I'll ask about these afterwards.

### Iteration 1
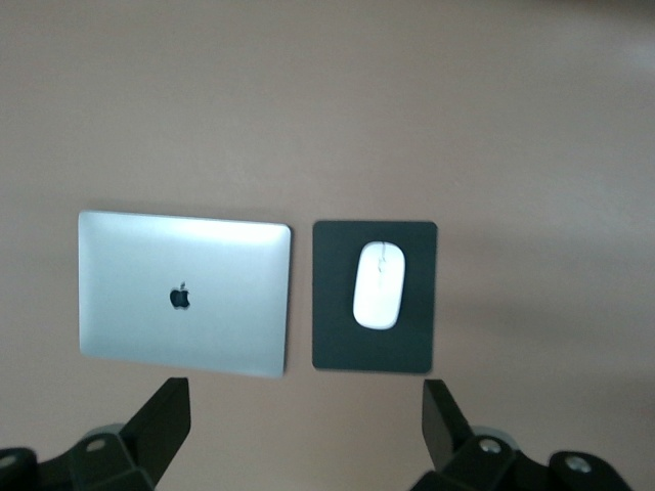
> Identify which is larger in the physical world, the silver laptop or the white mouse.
The silver laptop.
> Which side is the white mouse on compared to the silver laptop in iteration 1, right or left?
Right.

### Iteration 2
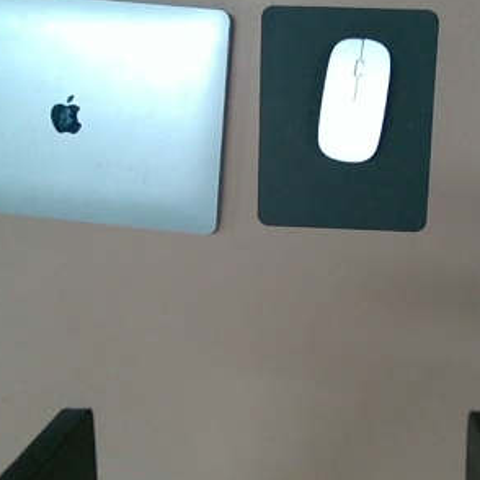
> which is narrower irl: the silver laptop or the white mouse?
The white mouse.
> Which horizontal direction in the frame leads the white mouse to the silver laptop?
Left.
